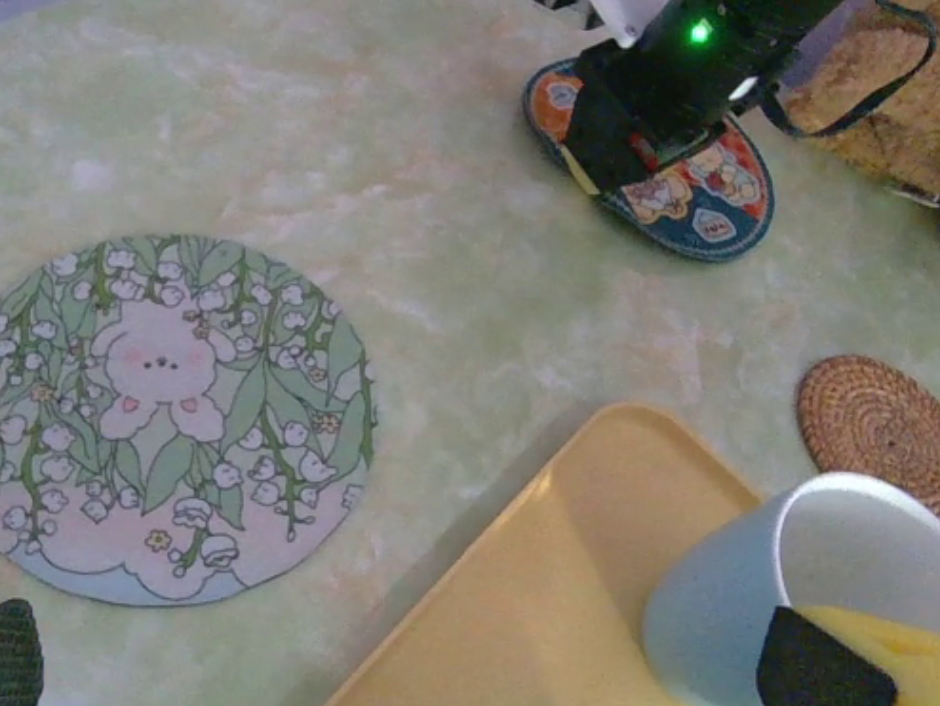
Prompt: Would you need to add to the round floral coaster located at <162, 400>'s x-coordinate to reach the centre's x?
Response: yes

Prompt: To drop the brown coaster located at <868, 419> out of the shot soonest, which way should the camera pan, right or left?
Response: left

